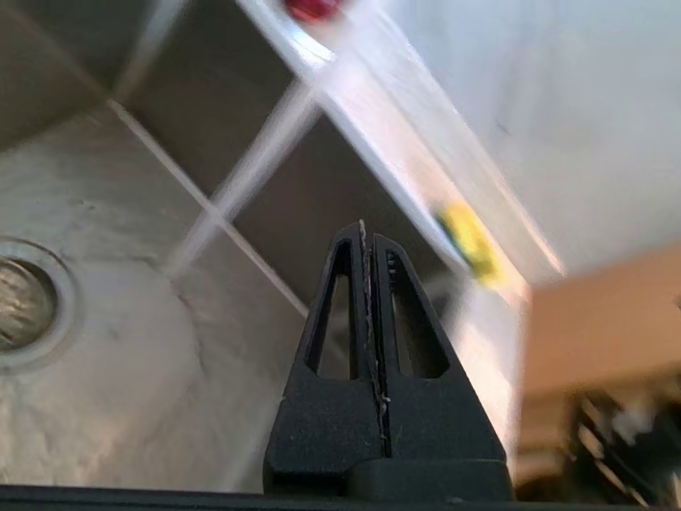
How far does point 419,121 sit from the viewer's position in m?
0.573

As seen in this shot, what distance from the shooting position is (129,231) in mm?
496

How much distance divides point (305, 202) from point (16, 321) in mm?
304

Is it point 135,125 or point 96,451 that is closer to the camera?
point 96,451

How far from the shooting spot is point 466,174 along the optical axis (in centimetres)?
59.4

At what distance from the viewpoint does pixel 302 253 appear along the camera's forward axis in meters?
0.568

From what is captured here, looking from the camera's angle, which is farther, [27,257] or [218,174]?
[218,174]

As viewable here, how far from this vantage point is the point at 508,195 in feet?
1.955

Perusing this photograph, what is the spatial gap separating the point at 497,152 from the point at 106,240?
0.461 m

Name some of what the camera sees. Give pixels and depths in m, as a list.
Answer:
- sink floor (75, 390): 0.392 m

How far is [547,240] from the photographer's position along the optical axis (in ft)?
2.015

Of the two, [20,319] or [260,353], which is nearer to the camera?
[20,319]

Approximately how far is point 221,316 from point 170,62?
0.284 meters

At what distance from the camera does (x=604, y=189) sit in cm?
55.8

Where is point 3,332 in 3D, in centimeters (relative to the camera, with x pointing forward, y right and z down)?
(37.3, -28.5, 6.5)

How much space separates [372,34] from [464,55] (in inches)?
4.25

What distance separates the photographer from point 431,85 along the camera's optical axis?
1.810ft

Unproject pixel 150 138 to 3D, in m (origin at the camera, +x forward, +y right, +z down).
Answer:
(0.550, -0.230, -0.142)
